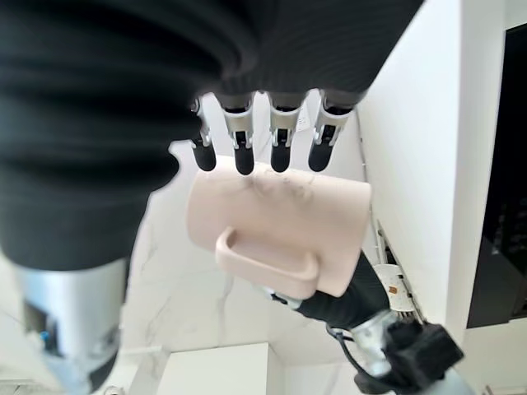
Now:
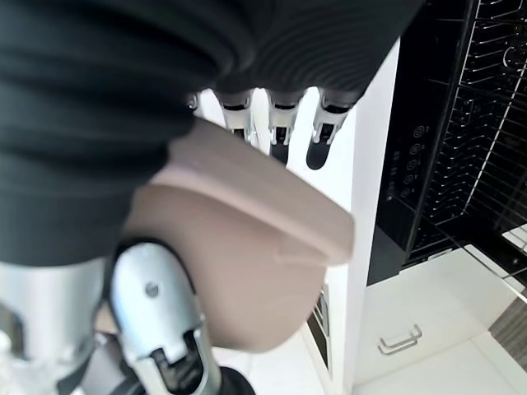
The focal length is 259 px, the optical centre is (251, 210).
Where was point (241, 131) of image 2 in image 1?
on the gripper
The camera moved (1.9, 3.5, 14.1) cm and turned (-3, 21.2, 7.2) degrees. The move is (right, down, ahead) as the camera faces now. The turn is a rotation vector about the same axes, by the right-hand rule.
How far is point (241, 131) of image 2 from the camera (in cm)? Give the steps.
Match in image 1: it moves with the camera, so can't triangulate
Depth ≈ 14.7 cm
